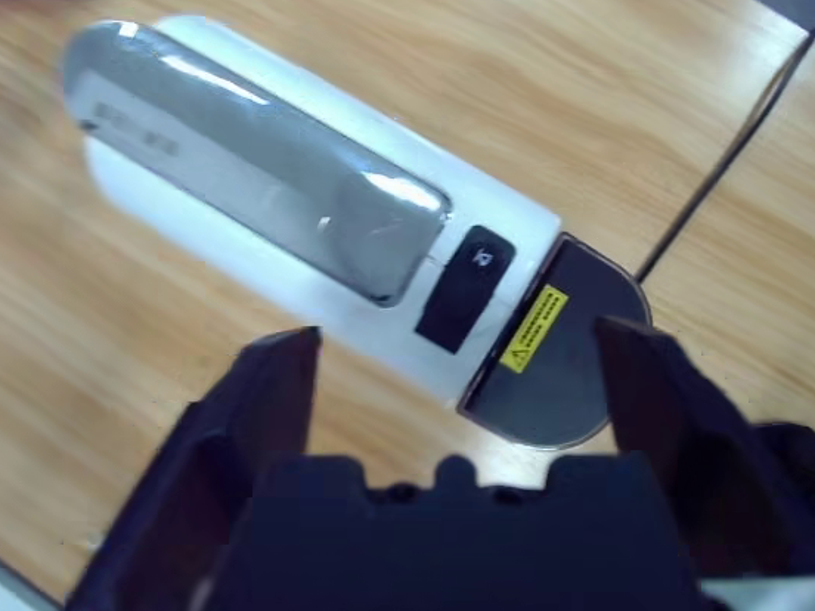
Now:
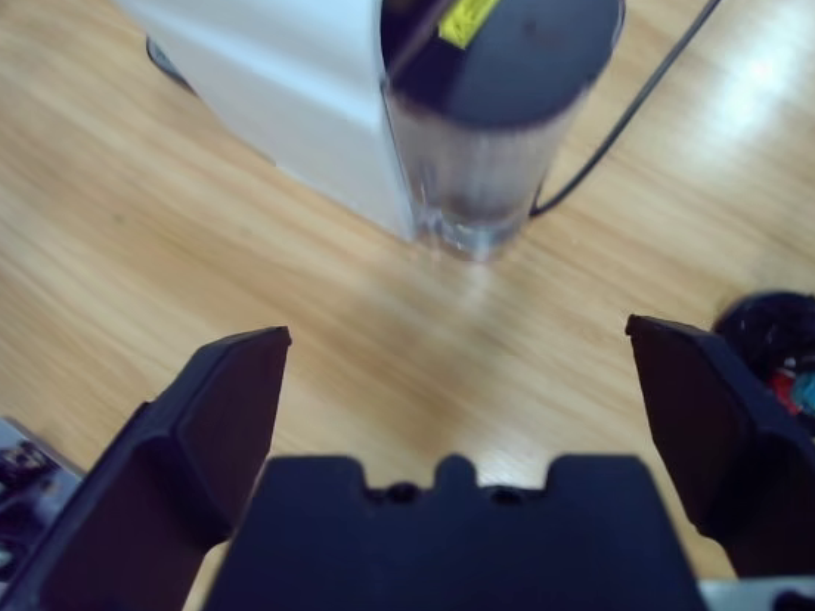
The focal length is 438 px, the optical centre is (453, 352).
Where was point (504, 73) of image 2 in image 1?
[551, 395]
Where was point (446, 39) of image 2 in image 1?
[505, 364]
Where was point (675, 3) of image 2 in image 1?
[705, 132]
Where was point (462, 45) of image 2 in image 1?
[519, 369]
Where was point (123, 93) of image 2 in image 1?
hidden
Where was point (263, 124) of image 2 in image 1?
hidden
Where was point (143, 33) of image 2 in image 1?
hidden
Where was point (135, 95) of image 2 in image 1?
hidden
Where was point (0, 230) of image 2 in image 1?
[97, 369]
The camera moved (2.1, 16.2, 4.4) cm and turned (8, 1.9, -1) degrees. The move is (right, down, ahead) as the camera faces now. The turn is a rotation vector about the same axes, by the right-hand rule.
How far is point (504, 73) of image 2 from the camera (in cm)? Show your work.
In image 1: (551, 395)
Lens distortion: small
Without the rotation = (551, 395) rotated by (-8, -1.9, 1) degrees = (537, 459)
Parallax in y = 459 − 73 = 386 px
Pixels from centre = 459 − 352 = 107 px
Depth = (focal length × move down − pixels from centre × move ahead) ÷ parallax = (438 × 16.2 − 107 × 4.4) ÷ 386 = (7095.6 − 470.8) ÷ 386 = 6624.8 ÷ 386 = 17.2 cm
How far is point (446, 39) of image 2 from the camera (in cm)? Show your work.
In image 1: (505, 364)
Lens distortion: small
Without the rotation = (505, 364) rotated by (-8, -1.9, 1) degrees = (490, 426)
Parallax in y = 426 − 39 = 387 px
Pixels from centre = 426 − 352 = 74 px
Depth = (focal length × move down − pixels from centre × move ahead) ÷ parallax = (438 × 16.2 − 74 × 4.4) ÷ 387 = (7095.6 − 325.6) ÷ 387 = 6770 ÷ 387 = 17.5 cm
